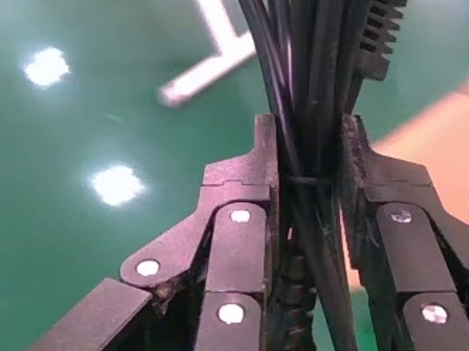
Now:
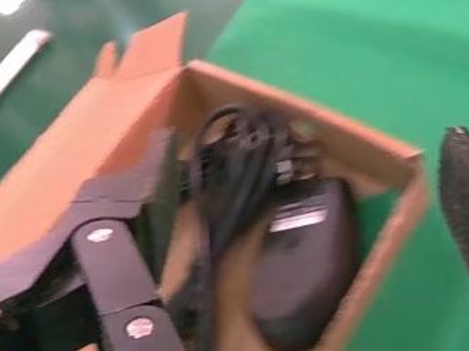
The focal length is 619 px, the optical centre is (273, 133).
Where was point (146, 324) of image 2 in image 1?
on the gripper
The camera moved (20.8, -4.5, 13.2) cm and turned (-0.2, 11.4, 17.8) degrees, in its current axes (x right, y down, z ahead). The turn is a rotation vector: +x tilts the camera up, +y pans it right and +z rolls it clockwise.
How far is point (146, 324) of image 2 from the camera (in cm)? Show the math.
Same point in image 1: it moves with the camera, so can't triangulate
Estimated depth ~ 9.5 cm
